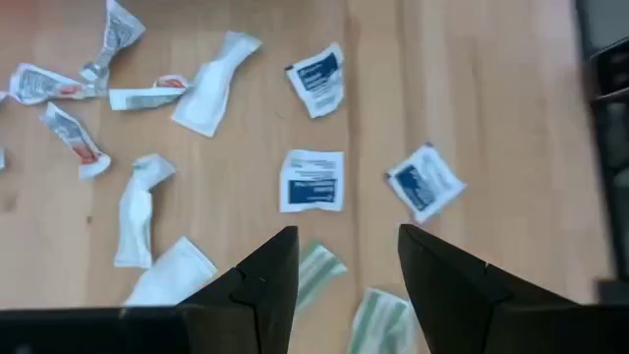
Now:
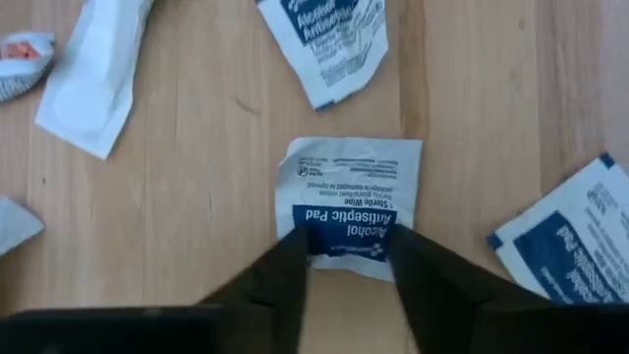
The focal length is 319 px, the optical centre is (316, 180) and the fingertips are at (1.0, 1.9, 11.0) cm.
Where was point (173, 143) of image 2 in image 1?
[243, 131]
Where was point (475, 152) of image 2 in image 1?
[379, 142]
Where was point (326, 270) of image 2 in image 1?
[306, 210]
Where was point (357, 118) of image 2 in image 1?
[330, 125]
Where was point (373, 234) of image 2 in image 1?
[327, 190]
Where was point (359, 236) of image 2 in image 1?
[320, 191]
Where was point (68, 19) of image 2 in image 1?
[190, 69]
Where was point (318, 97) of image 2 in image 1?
[314, 113]
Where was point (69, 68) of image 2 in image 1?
[193, 93]
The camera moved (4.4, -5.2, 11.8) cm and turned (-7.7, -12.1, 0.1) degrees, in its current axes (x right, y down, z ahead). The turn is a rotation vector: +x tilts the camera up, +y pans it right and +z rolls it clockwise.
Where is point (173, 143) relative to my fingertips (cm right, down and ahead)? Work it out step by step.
Match in image 1: (243, 131)
Lens distortion: small
Corrected for the turn = (243, 131) rotated by (7.7, 12.1, -0.1) degrees = (310, 88)
Shift in x = 310 - 173 = 137 px
Pixels from centre = 310 - 316 = -6 px
Depth = (focal length * move right - pixels from centre * move ahead) / shift = (319 * 4.4 - (-6) * 11.8) / 137 = (1403.6 - (-70.8)) / 137 = 1474.4 / 137 = 10.8 cm
Right of the camera = (x - centre x) * depth / focal length = (173 - 316) * 10.8 / 319 = -4.8 cm
Down from the camera = (y - centre y) * depth / focal length = (143 - 180) * 10.8 / 319 = -1.3 cm
From the fingertips = (right, down, depth) - fingertips = (-4.8, -1.3, 10.8) - (1.0, 1.9, 11.0) = (-5.8, -3.2, -0.2) cm
Between the fingers? no
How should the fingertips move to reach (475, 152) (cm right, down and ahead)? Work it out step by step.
Match in image 1: (379, 142)
Lens distortion: small
Corrected for the turn = (379, 142) rotated by (7.7, 12.1, -0.1) degrees = (456, 93)
Shift in y = 93 - 152 = -59 px
Pixels from centre = 93 - 180 = -87 px
Depth = (focal length * move down - pixels from centre * move ahead) / shift = (319 * (-5.2) - (-87) * 11.8) / (-59) = (-1658.8 - (-1026.6)) / (-59) = -632.2 / (-59) = 10.7 cm
Right of the camera = (x - centre x) * depth / focal length = (475 - 316) * 10.7 / 319 = 5.3 cm
Down from the camera = (y - centre y) * depth / focal length = (152 - 180) * 10.7 / 319 = -0.9 cm
From the fingertips = (right, down, depth) - fingertips = (5.3, -0.9, 10.7) - (1.0, 1.9, 11.0) = (4.3, -2.8, -0.3) cm
Between the fingers? no
